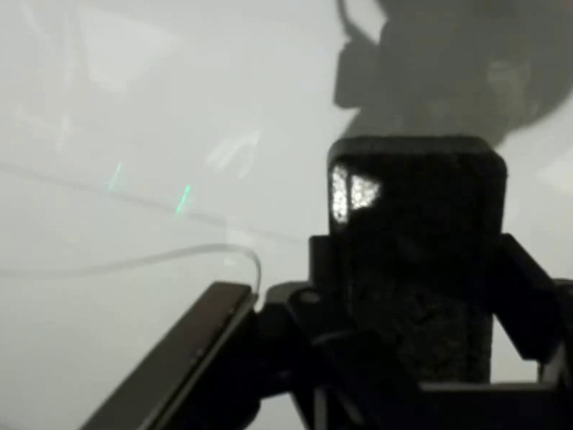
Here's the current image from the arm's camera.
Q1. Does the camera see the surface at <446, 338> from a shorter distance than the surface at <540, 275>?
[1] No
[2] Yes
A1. 1

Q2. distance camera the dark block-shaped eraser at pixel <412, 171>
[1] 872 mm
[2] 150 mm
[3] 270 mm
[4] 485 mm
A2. 2

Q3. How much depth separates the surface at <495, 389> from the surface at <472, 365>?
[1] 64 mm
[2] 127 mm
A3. 1

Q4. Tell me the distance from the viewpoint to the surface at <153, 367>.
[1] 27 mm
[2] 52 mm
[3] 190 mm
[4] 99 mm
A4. 4

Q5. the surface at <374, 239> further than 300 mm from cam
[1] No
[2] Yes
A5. 1

